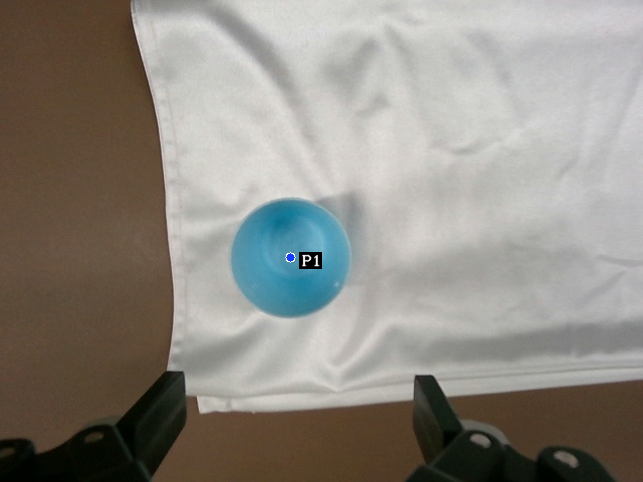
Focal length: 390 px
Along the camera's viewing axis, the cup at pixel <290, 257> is 0.235 m out.
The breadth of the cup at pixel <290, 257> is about 0.075 m.
